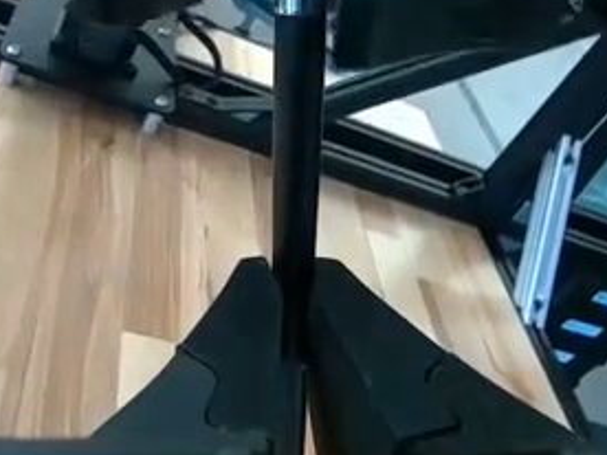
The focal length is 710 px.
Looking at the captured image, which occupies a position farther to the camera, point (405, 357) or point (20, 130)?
point (20, 130)

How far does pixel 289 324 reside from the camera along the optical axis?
0.091m

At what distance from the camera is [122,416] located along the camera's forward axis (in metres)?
0.062

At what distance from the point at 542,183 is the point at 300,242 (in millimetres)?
537

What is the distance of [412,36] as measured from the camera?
0.321ft

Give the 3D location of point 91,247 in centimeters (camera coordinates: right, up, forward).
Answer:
(-12.2, -1.1, 40.2)

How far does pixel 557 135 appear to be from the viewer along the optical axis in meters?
0.586

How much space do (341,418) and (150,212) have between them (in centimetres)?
38.2

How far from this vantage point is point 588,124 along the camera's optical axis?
57.8 cm

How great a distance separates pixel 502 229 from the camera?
64.2 cm

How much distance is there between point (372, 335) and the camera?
0.081 metres

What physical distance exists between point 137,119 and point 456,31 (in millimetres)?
417

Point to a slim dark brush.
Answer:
[284,60]

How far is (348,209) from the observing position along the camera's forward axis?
0.566 m

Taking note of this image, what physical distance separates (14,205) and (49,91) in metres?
0.121

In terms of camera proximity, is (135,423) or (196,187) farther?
(196,187)

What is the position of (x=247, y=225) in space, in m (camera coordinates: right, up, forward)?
(-0.040, 0.002, 0.489)

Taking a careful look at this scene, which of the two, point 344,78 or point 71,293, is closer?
point 71,293
